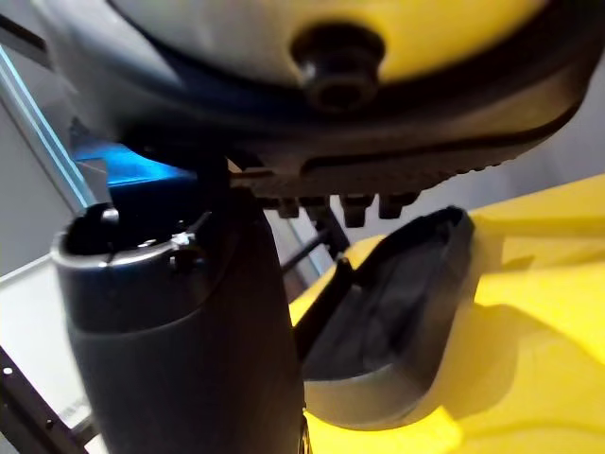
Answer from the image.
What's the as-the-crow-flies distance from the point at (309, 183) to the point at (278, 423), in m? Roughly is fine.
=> about 0.06 m
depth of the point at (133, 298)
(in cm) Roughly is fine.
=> about 5 cm
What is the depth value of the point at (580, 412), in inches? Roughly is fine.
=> about 6 in
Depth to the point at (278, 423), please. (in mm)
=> about 69 mm
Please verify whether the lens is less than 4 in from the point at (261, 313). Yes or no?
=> yes
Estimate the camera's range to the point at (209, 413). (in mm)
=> about 55 mm
